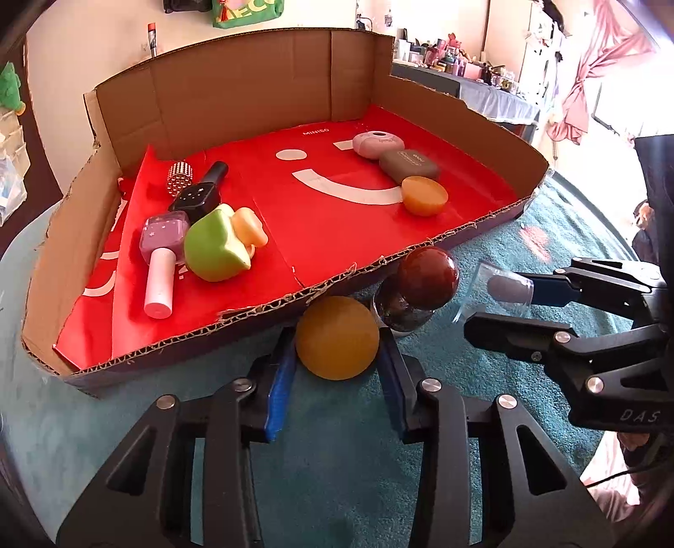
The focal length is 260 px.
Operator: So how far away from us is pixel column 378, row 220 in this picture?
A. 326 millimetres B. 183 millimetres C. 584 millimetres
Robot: B. 183 millimetres
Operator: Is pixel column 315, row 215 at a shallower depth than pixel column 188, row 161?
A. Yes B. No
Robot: A. Yes
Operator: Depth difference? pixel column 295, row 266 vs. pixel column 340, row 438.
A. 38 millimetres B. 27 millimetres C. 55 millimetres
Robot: C. 55 millimetres
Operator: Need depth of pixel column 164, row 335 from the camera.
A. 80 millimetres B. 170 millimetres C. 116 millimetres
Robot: C. 116 millimetres
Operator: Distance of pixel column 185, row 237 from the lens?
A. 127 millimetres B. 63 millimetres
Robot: A. 127 millimetres
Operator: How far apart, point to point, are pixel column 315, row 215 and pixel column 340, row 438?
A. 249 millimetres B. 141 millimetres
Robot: B. 141 millimetres
